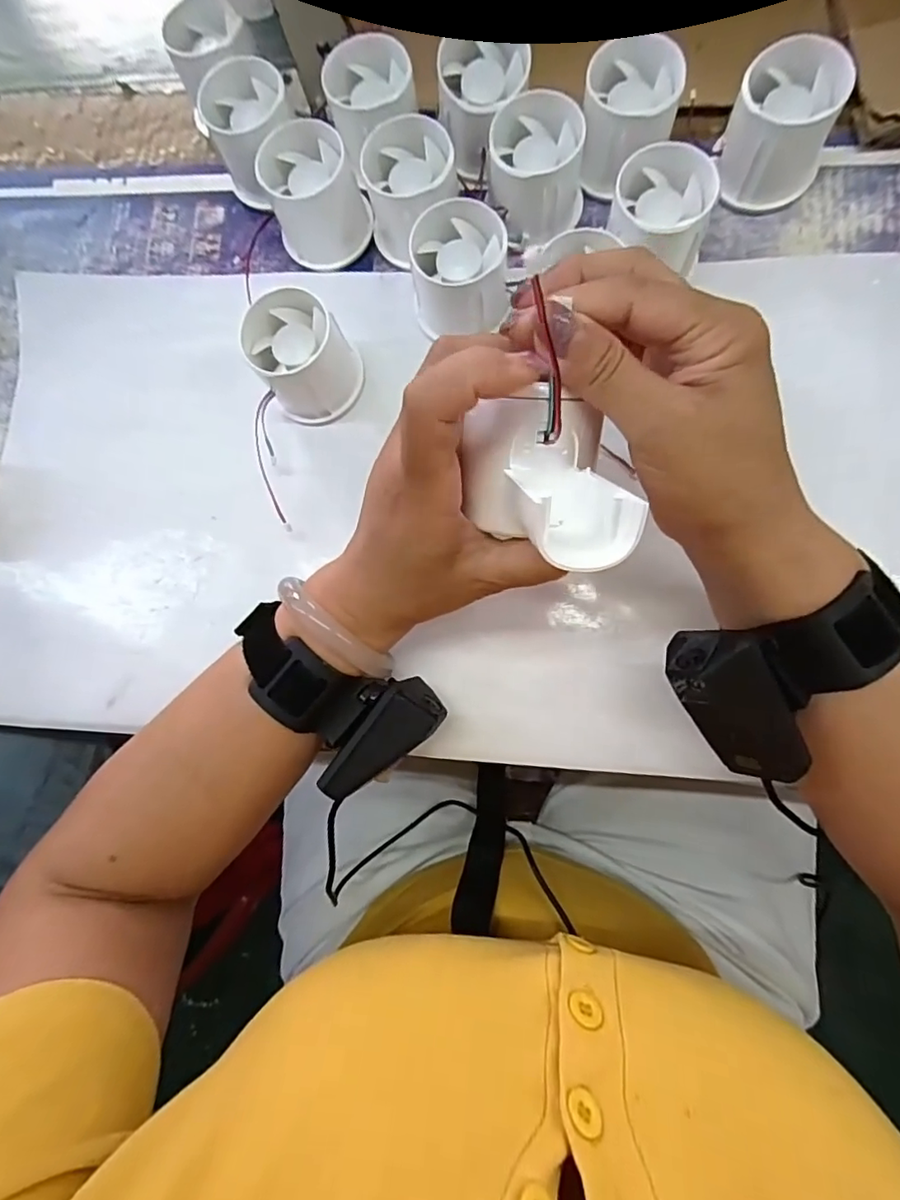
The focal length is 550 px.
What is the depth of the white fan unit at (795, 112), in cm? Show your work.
Endpoints: (818, 34), (743, 212)
Real size ≈ 10.4 cm
Size in the image = √((818 − 743)² + (212 − 34)²) = 193 px
Distance from the camera = focal length × real size / size in the image = 550 × 10.4 / 193 = 29.6 cm
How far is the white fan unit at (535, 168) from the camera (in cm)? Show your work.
Endpoints: (537, 89), (532, 246)
Real size ≈ 8.9 cm
Size in the image = √((537 − 532)² + (246 − 89)²) = 157 px
Distance from the camera = focal length × real size / size in the image = 550 × 8.9 / 157 = 31.2 cm
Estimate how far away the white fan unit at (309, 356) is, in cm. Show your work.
Endpoints: (259, 297), (344, 414)
Real size ≈ 8.3 cm
Size in the image = √((344 − 259)² + (414 − 297)²) = 145 px
Distance from the camera = focal length × real size / size in the image = 550 × 8.3 / 145 = 31.5 cm
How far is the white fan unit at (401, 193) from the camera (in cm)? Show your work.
Endpoints: (376, 127), (408, 270)
Real size ≈ 8.5 cm
Size in the image = √((408 − 376)² + (270 − 127)²) = 147 px
Distance from the camera = focal length × real size / size in the image = 550 × 8.5 / 147 = 31.8 cm
